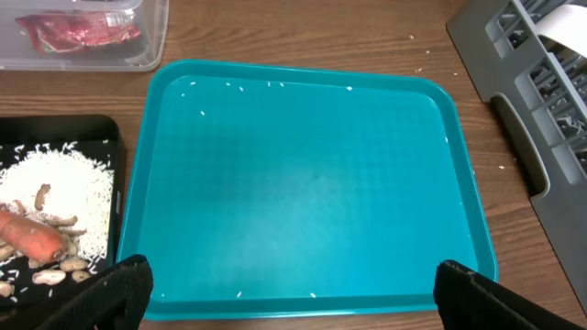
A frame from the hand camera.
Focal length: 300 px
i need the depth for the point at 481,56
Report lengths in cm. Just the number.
44.4
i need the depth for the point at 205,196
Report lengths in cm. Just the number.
33.4
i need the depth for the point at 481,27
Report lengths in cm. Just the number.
43.9
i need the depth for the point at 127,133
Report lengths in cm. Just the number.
34.9
